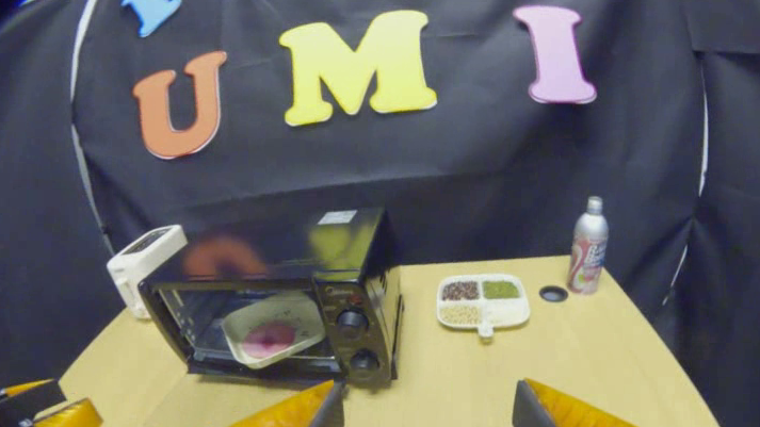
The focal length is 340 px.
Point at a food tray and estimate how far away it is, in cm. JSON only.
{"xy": [478, 311], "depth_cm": 56.2}
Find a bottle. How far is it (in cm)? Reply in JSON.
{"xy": [592, 226], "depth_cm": 53.8}
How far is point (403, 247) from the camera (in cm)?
80.7
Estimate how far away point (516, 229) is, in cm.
77.6
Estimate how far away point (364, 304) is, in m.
0.360
